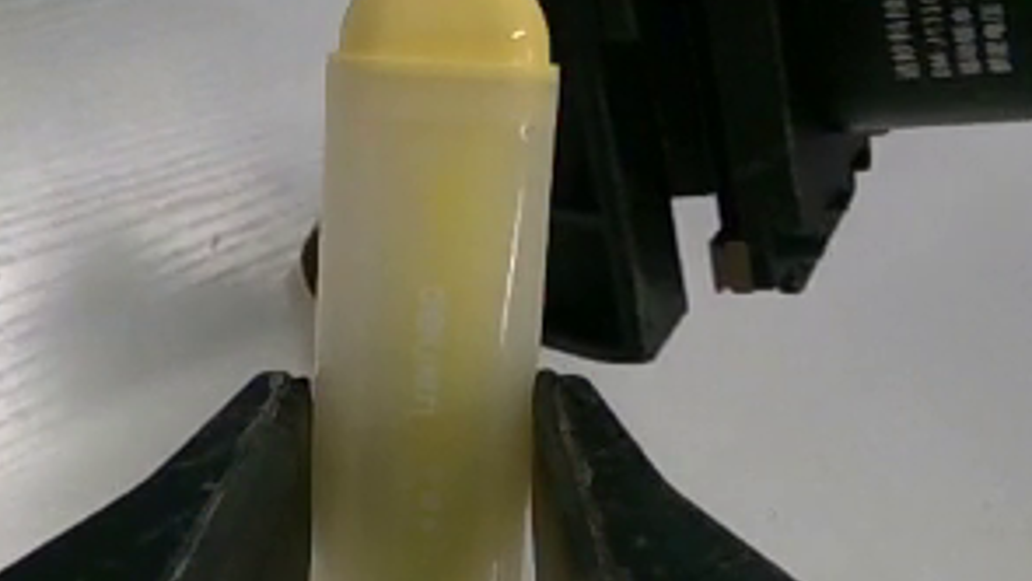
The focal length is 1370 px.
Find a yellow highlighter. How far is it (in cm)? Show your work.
Position in the image: (439, 75)
Edge pixels: (321, 288), (541, 298)
Size in the image = sqrt((541 - 321)**2 + (298 - 288)**2) = 220 px
Physical size ~ 2.3 cm
Distance = focal length * physical size / size in the image = 1370 * 2.3 / 220 = 14.3 cm
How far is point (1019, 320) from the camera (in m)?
0.447
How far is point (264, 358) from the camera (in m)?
0.309
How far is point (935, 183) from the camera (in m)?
0.457
